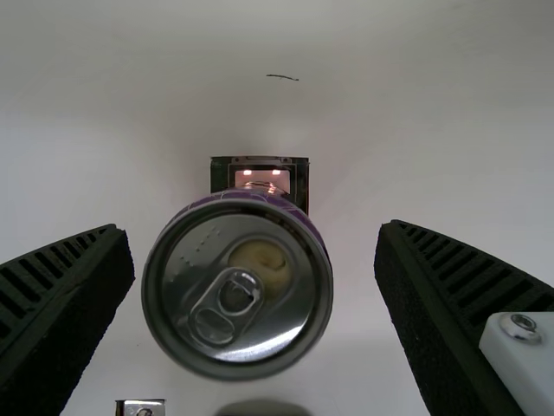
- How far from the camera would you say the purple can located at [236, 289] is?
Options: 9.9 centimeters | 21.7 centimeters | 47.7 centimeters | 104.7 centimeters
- 9.9 centimeters
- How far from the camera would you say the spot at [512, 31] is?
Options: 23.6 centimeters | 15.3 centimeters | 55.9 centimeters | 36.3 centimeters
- 23.6 centimeters
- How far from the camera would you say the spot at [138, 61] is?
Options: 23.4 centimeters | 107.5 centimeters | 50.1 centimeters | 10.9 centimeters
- 23.4 centimeters
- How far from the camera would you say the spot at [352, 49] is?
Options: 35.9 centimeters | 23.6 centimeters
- 23.6 centimeters
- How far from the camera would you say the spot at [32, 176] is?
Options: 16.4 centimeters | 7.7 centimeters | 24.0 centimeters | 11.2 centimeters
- 24.0 centimeters
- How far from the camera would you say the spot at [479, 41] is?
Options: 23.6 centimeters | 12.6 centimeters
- 23.6 centimeters
